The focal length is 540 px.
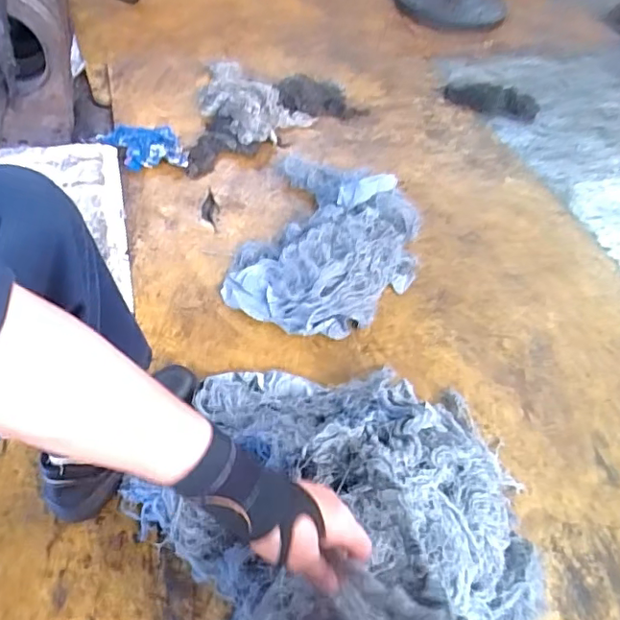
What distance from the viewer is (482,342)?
1.004 meters

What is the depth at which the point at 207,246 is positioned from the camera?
3.593 feet

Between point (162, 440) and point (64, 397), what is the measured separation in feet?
0.223

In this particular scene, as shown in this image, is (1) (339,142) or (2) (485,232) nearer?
(2) (485,232)

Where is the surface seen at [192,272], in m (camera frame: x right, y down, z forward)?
(-0.230, -0.074, 1.051)

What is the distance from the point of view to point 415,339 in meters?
0.994

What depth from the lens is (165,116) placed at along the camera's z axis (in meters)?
1.380

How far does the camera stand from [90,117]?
1.332m

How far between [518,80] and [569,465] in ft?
3.919

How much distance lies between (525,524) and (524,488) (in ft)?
0.169

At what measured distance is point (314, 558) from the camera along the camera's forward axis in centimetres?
39.7

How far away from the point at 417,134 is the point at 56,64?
881 millimetres

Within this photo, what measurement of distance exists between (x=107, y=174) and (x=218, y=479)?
1.023 metres

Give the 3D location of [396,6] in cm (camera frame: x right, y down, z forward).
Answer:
(29.5, -103.1, 182.3)

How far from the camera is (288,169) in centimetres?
124.3

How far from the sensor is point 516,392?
3.095 feet

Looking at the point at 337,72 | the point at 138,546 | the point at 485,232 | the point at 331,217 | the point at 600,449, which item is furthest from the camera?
the point at 337,72

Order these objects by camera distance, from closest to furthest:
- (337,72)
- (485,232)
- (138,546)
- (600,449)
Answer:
(138,546)
(600,449)
(485,232)
(337,72)

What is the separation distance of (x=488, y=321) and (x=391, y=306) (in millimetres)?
188

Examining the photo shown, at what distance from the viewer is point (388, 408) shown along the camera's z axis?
0.800m

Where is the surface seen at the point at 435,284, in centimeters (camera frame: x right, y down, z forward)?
(25.2, -5.1, 108.2)

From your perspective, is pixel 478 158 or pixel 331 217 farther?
pixel 478 158

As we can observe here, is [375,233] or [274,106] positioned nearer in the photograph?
[375,233]
